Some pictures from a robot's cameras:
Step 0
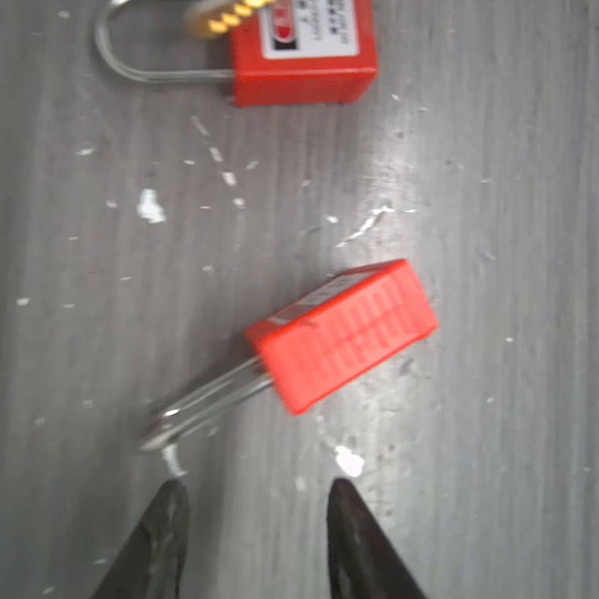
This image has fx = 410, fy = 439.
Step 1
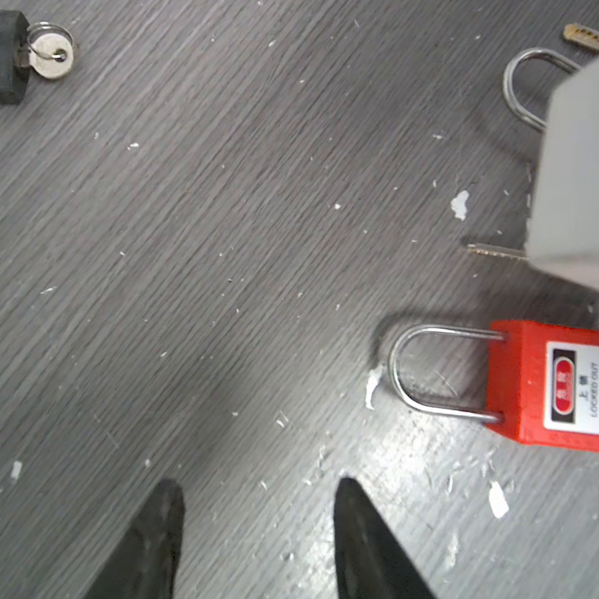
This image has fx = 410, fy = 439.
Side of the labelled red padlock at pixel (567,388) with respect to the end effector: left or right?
right
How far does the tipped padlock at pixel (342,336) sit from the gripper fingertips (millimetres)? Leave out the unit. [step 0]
44
